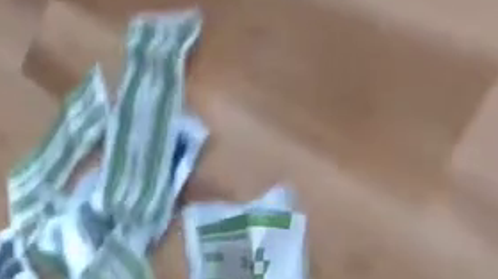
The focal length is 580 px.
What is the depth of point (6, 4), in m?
0.34
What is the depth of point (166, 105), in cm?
22.1
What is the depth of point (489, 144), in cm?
14.5
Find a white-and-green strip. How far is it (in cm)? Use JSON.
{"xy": [162, 38], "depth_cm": 23.3}
